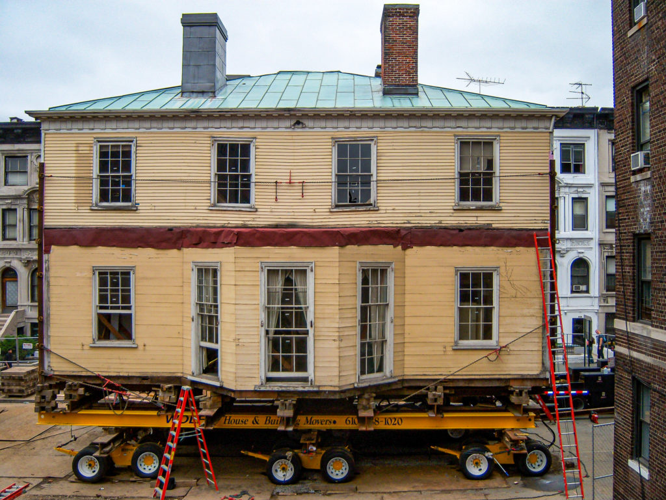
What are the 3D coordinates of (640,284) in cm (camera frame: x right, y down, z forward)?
(666, 75, 1125)

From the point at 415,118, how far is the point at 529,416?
8151mm

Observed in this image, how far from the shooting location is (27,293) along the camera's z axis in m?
29.3

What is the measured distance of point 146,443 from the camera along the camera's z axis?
1337cm

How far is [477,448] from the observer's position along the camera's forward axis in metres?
13.0

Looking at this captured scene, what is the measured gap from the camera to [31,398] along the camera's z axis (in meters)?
20.1

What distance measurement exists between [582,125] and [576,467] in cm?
2105

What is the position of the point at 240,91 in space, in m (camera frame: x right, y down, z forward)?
(-2.78, -4.78, 15.69)

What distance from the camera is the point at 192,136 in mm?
13953

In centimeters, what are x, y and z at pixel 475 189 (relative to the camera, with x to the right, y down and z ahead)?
(379, -160, 1387)

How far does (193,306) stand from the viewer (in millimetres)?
13305

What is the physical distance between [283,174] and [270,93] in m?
3.02

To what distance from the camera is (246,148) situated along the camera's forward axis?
14000mm

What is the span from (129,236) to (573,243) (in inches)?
955

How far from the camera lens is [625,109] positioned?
11602mm

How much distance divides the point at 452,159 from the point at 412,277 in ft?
11.0

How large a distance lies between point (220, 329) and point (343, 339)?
3056mm

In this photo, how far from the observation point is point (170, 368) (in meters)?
13.5
